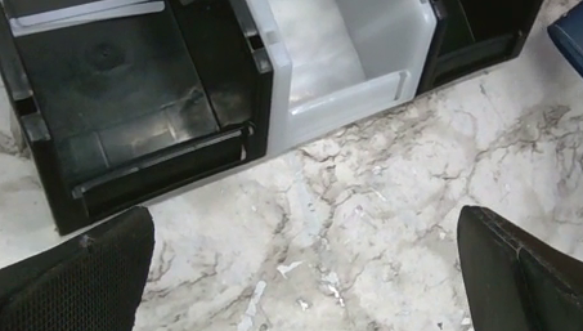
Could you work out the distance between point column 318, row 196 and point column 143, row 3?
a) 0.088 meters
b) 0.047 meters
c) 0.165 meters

c

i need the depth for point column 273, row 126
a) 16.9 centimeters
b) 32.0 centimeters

b

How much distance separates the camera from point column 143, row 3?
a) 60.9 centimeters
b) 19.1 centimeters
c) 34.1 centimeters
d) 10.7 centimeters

c

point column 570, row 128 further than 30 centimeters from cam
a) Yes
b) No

a

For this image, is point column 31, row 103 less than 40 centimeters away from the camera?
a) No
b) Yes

b

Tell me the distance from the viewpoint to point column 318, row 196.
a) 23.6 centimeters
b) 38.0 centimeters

b

